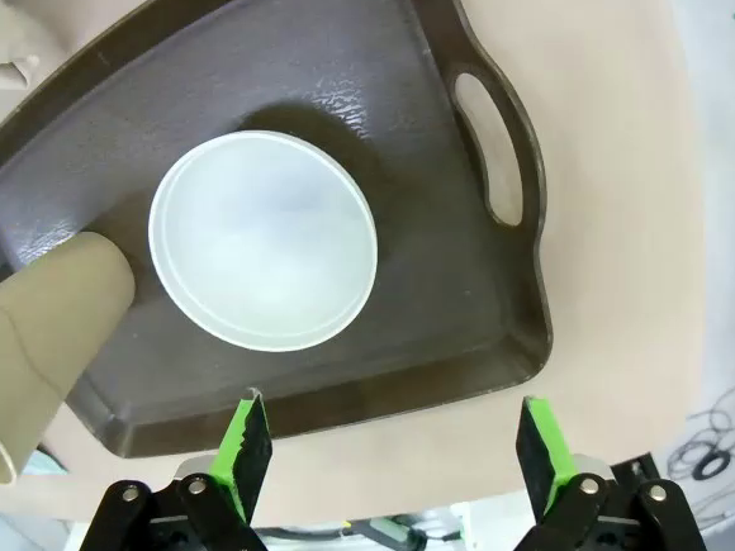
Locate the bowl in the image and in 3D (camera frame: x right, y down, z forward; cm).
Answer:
(264, 240), at (-5.9, -2.0, 26.1)

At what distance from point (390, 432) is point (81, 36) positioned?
14.00 inches

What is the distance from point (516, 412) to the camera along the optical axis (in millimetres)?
327

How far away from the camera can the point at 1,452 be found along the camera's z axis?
0.148 meters

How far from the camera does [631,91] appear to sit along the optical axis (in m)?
0.212

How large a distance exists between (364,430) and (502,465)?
0.408ft

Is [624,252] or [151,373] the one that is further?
[151,373]

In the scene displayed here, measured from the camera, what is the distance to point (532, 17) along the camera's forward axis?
0.659 feet

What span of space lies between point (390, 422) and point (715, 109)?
126.3 cm

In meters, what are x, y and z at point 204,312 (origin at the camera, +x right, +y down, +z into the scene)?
(-0.088, 0.019, 0.237)

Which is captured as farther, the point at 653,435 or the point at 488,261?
the point at 653,435

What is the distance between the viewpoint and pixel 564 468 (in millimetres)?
96

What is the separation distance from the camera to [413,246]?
265mm

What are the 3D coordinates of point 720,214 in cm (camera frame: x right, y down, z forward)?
(106.6, -19.0, 109.7)

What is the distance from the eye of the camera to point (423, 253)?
26.7cm

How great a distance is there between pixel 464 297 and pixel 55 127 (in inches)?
11.41

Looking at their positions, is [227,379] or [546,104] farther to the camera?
[227,379]

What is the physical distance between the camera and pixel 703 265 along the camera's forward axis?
0.841 feet
